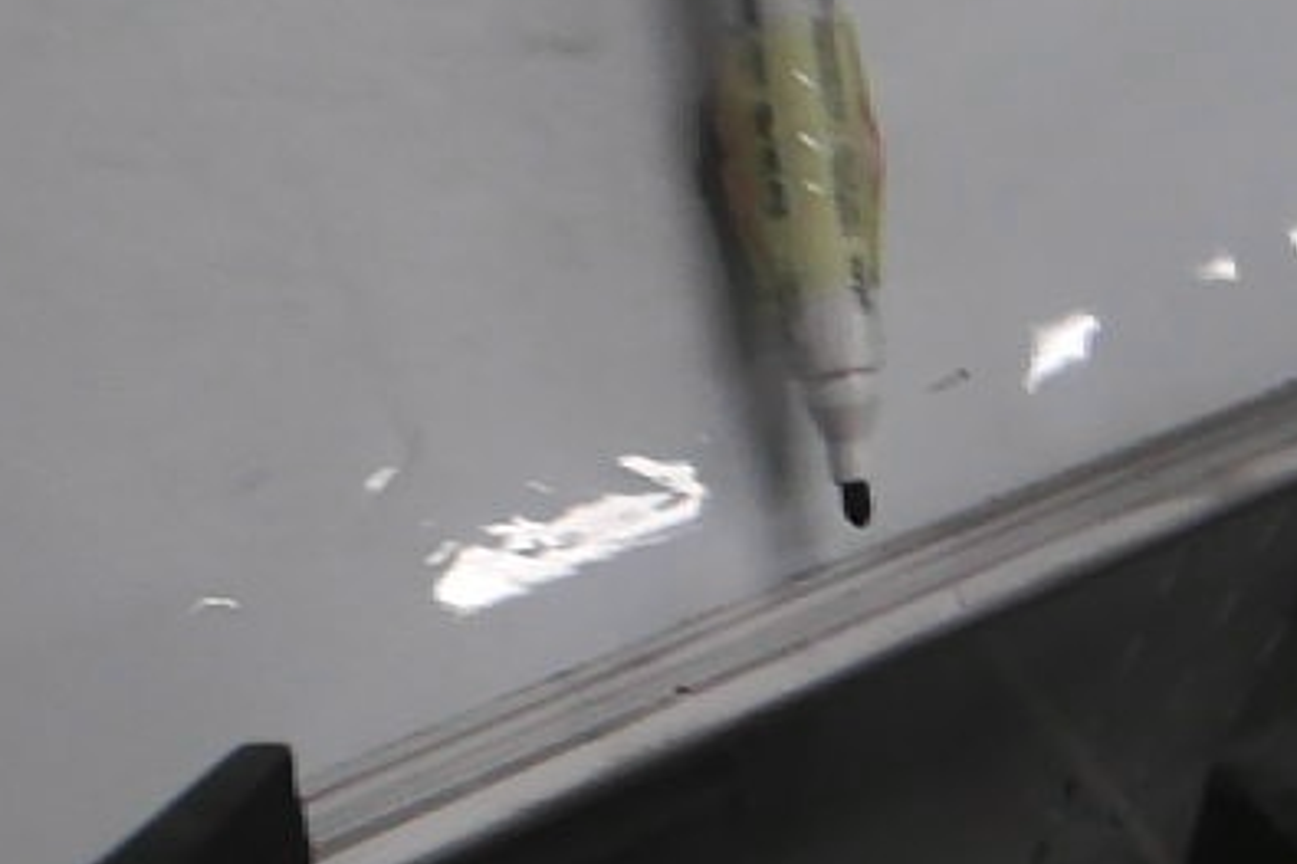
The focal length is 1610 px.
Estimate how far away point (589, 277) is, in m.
0.270
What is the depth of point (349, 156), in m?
0.253
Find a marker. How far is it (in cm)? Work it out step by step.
Position in the image: (796, 129)
Edges: (715, 131), (868, 108)
Apparent span = sqrt((868 - 715)^2 + (131 - 108)^2) = 155 px
Physical span ≈ 2.5 cm
Depth = focal length * physical span / apparent span = 1610 * 2.5 / 155 = 26.0 cm
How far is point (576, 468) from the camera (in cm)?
26.8
